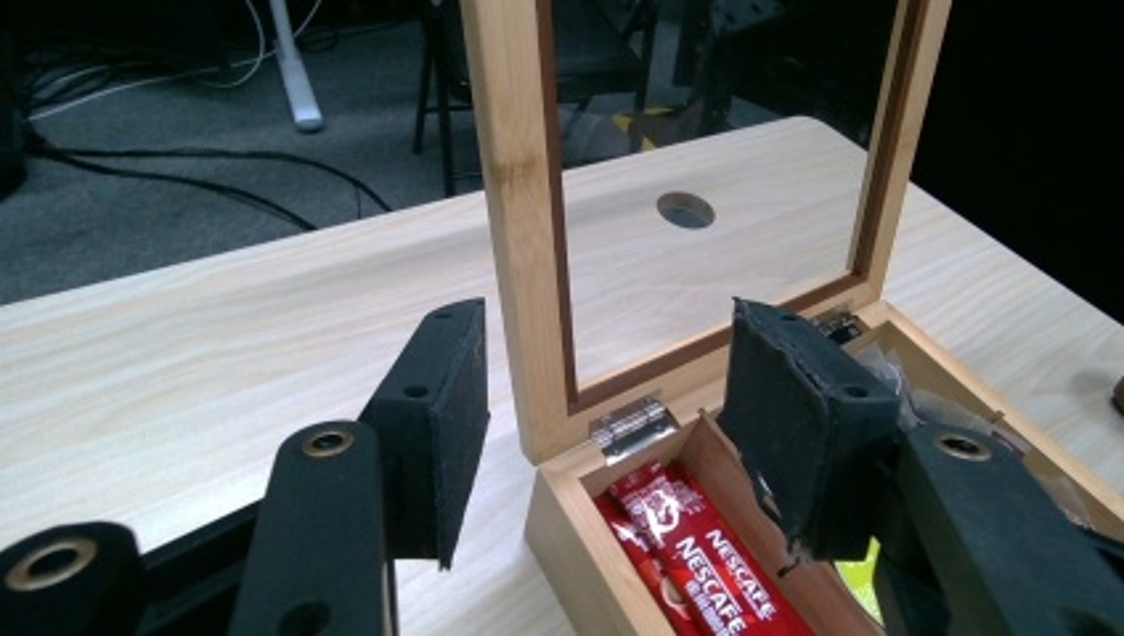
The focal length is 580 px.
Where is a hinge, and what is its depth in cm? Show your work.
Position in the image: (626, 430)
Edge pixels: (622, 409), (641, 447)
Size in the image = √((641 − 622)² + (447 − 409)²) = 42 px
True size ≈ 1.8 cm
Depth = focal length × true size ÷ size in the image = 580 × 1.8 ÷ 42 = 24.9 cm
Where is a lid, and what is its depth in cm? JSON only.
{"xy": [746, 194], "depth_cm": 25.1}
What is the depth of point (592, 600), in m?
0.226
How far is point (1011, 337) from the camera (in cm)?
43.1
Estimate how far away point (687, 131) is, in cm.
21.9
